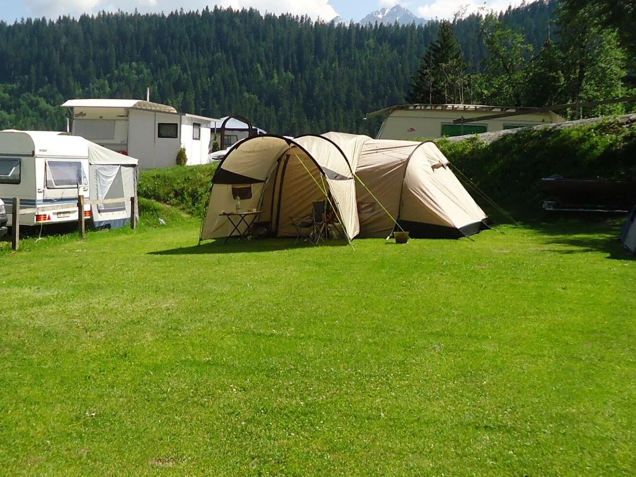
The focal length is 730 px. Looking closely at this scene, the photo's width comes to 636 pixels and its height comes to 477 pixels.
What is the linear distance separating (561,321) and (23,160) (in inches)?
542

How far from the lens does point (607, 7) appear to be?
68.8ft

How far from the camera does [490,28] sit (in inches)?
1938

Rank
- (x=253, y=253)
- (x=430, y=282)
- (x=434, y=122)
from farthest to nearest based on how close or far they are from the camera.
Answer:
(x=434, y=122)
(x=253, y=253)
(x=430, y=282)

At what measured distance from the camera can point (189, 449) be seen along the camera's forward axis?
4.64 m

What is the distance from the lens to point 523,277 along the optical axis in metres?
11.0

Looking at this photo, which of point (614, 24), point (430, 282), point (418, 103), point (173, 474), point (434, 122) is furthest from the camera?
point (418, 103)

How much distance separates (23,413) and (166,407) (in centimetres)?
102

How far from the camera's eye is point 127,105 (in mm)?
35221

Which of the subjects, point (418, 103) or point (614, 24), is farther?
point (418, 103)

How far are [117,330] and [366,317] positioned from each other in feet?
9.04

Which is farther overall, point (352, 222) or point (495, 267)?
point (352, 222)

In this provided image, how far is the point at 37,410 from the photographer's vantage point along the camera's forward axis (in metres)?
5.23

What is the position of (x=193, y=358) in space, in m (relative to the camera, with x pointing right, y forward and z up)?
(-1.14, 6.62, -1.09)

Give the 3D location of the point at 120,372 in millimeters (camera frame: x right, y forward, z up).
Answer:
(-1682, 6135, -1142)

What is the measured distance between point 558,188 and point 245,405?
15868 millimetres

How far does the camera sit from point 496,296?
957 centimetres

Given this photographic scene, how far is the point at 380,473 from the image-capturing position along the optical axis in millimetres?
4390

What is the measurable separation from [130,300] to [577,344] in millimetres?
5237

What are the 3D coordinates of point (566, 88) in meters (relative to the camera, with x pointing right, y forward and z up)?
(15.07, 45.41, 9.10)

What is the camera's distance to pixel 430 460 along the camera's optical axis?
459 centimetres

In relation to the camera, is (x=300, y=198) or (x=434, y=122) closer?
(x=300, y=198)

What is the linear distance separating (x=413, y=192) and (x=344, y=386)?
10.6 meters
